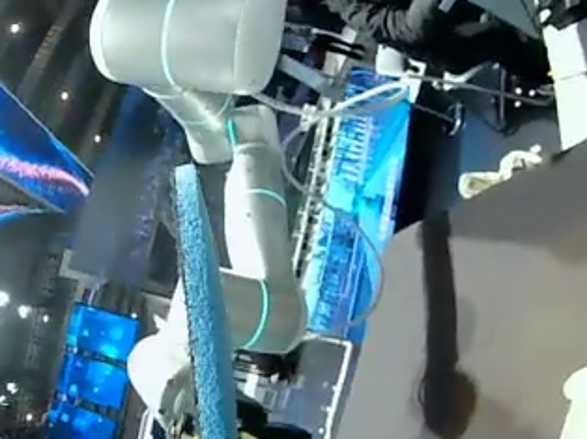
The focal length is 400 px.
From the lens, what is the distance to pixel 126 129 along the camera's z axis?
2.493m

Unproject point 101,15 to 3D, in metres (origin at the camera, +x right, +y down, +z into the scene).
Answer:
(-0.166, -0.199, 0.303)

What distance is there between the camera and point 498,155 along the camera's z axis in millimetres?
1822

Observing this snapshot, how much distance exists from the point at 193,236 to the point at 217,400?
0.134 ft

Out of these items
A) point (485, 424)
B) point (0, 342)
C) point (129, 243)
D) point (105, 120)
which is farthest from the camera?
point (105, 120)

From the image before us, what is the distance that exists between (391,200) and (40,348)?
19.629 ft

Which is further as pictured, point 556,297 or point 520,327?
point 520,327

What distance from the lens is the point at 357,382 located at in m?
0.913

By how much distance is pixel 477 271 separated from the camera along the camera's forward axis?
0.562 meters

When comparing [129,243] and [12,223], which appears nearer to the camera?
[129,243]

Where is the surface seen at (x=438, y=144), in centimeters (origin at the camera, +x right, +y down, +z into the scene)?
(99.8, -54.1, 258.4)

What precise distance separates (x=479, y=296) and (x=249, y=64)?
1.455ft

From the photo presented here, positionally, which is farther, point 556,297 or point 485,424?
point 485,424

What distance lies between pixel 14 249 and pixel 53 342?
1.792m

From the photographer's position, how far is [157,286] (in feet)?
8.067

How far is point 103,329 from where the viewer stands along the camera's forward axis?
560.2 cm

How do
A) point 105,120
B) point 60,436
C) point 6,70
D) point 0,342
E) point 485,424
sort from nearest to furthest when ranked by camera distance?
point 485,424
point 6,70
point 0,342
point 60,436
point 105,120

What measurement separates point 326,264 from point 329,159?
27.38 inches

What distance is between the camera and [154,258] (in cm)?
239.4

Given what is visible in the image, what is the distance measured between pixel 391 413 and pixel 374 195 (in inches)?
76.64

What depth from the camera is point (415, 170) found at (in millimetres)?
2814

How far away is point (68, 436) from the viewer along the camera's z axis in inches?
195.37

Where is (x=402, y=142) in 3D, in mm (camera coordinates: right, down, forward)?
(742, -535, 2596)
